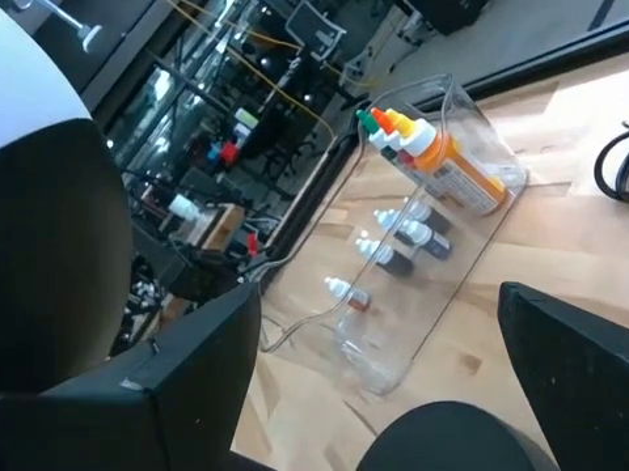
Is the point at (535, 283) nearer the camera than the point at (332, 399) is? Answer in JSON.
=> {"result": true}
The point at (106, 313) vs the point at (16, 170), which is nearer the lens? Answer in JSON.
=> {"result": "point at (16, 170)"}
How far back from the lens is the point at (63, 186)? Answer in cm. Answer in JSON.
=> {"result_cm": 11.8}
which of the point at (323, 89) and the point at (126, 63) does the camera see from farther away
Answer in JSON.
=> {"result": "point at (323, 89)"}
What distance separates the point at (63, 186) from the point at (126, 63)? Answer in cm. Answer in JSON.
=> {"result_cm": 447.6}
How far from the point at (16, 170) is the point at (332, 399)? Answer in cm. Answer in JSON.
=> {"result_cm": 34.7}
